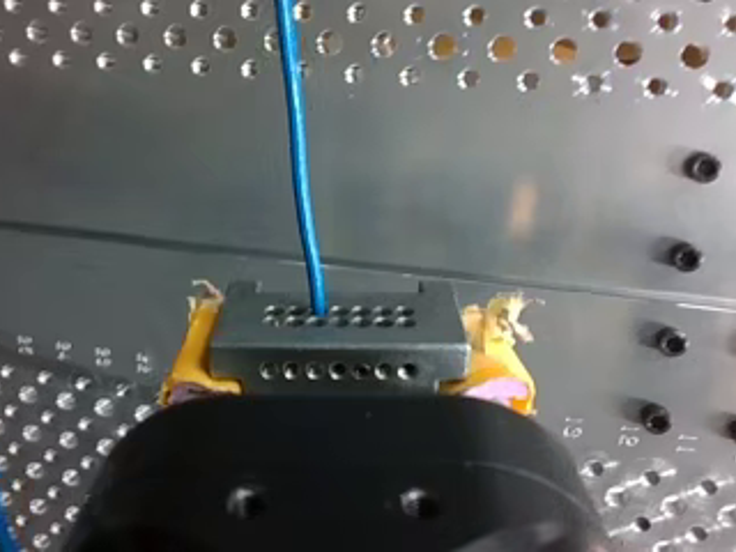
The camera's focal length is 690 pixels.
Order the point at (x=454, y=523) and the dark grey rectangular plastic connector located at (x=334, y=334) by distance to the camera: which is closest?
The point at (x=454, y=523).
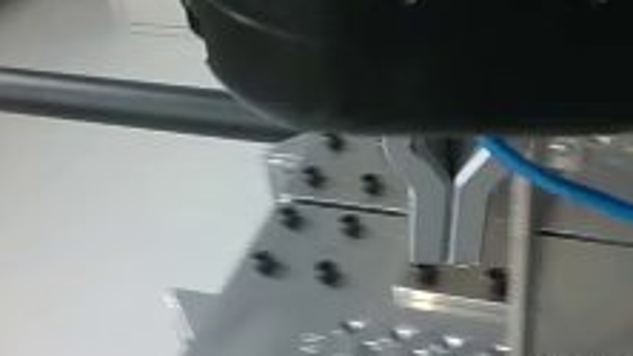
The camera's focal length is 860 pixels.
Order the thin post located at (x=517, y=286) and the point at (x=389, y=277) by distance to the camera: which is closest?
The thin post located at (x=517, y=286).
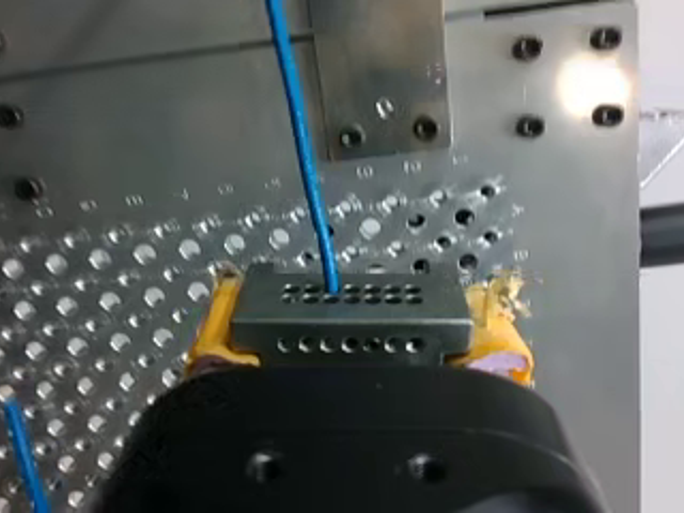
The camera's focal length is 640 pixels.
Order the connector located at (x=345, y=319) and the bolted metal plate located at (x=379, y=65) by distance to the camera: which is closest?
The connector.
